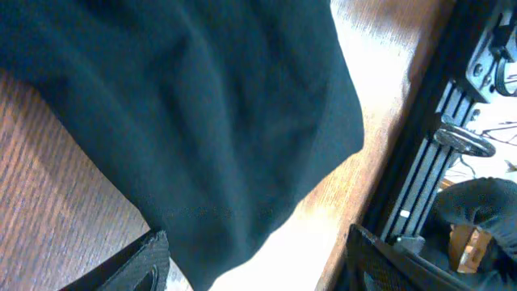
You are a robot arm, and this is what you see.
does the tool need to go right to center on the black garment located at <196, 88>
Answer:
nope
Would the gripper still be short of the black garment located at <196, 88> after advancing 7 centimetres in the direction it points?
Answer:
nope
